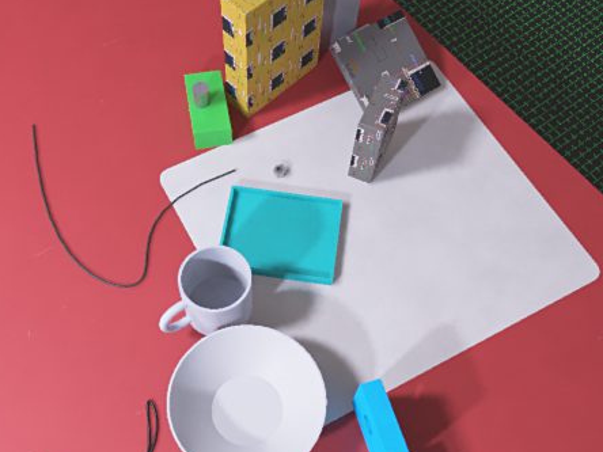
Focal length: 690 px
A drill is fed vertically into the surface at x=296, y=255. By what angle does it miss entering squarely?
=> 0°
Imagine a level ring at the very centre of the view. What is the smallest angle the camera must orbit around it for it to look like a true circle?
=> 29°
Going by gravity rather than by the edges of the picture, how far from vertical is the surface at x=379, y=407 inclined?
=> 89°
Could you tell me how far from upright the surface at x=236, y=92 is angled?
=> 0°
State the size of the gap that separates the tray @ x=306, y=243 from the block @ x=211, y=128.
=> 71 millimetres
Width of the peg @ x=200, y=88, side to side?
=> 22 millimetres
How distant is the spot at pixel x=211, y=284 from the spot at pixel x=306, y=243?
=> 132 millimetres
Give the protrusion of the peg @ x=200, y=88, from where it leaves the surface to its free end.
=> 29 millimetres
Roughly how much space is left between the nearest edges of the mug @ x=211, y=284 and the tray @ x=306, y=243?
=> 7 millimetres
